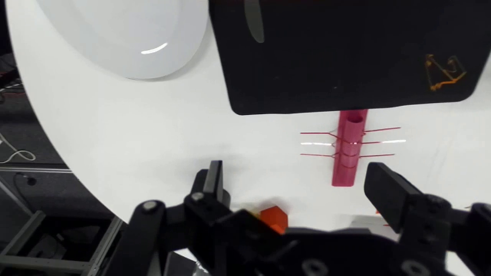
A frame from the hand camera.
From this photo, how wide is the magenta strip? Tell me briefly. Answer: roughly 4.1 cm
Which is closest to the camera between the black mat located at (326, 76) and the round white table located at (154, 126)? Answer in a sentence. Answer: It's the black mat.
In this picture, how far from the camera is the red cube? Tell me briefly. Answer: Roughly 61.2 cm.
